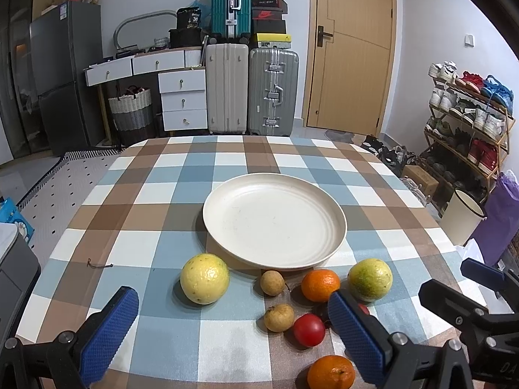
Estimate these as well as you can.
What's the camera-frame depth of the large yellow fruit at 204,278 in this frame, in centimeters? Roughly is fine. About 20 cm.
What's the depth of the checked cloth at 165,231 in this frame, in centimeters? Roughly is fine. About 31 cm.
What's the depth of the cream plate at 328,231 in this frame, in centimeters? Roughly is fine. About 30 cm.
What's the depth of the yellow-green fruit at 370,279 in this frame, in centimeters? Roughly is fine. About 20 cm.
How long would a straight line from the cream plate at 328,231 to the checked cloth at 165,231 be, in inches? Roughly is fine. About 9 in.
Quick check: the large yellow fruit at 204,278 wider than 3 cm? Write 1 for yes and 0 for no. 1
